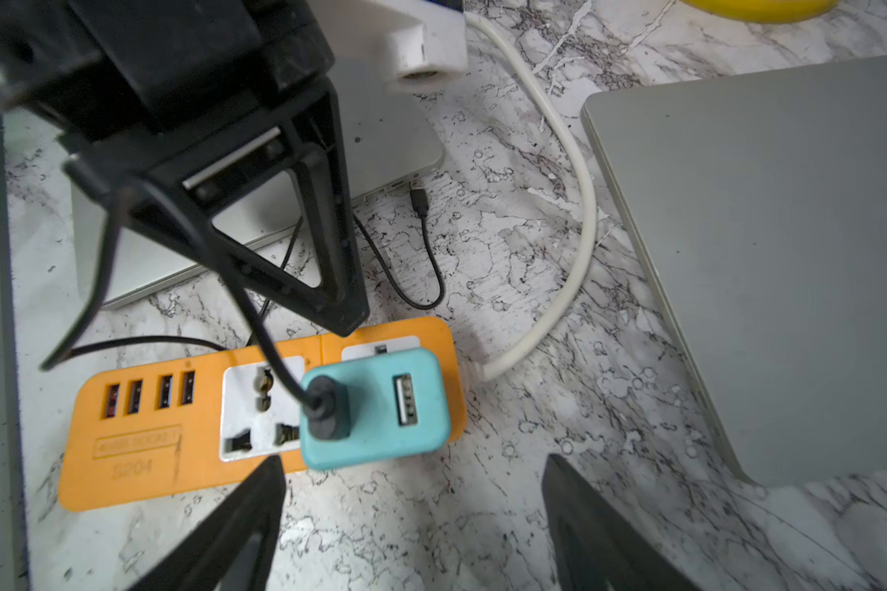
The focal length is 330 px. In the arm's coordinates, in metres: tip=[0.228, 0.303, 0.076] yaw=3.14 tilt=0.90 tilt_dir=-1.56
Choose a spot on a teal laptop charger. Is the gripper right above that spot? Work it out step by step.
Teal laptop charger: pixel (377, 409)
Going straight down, the gripper lands at: (419, 470)
Gap right in the picture ≈ -0.011 m
Gap up in the picture ≈ 0.016 m
Picture right, in the arm's axes = (cos(yaw), sin(yaw)) = (cos(3.14), sin(3.14)) = (-1.000, 0.002)
Picture up, in the arm's axes = (-sin(yaw), cos(yaw)) = (-0.002, -1.000)
Move = gap right × picture right + gap up × picture up = -0.011 × (-1.000, 0.002) + 0.016 × (-0.002, -1.000) = (0.011, -0.016) m
Goal = tip + move = (0.228, 0.303) + (0.011, -0.016) = (0.239, 0.287) m
Distance to move = √(0.011² + (-0.016)²) = 0.019 m
Lined up (within 0.02 m)? 0.019 < 0.02, so yes
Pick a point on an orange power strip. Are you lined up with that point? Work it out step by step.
Orange power strip: pixel (158, 452)
Going straight down, the gripper lands at: (419, 470)
Gap right in the picture ≈ -0.102 m
Gap up in the picture ≈ 0.006 m
Picture right, in the arm's axes = (cos(yaw), sin(yaw)) = (cos(3.14), sin(3.14)) = (-1.000, 0.002)
Picture up, in the arm's axes = (-sin(yaw), cos(yaw)) = (-0.002, -1.000)
Move = gap right × picture right + gap up × picture up = -0.102 × (-1.000, 0.002) + 0.006 × (-0.002, -1.000) = (0.102, -0.006) m
Goal = tip + move = (0.228, 0.303) + (0.102, -0.006) = (0.330, 0.297) m
Distance to move = √(0.102² + (-0.006)²) = 0.102 m
Lined up (within 0.02 m)? 0.102 ≥ 0.02, so no
